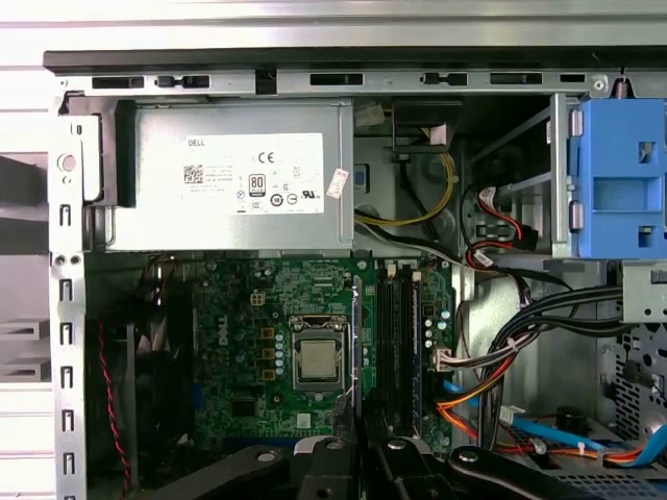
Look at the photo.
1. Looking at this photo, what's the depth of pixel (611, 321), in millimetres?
263 millimetres
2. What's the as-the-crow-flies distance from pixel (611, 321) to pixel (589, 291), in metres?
0.024 metres
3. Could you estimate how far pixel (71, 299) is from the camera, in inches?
8.2 inches
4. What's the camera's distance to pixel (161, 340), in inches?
10.8 inches
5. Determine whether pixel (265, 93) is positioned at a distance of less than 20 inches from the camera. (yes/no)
Yes
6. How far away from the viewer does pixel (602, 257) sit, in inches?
8.2 inches
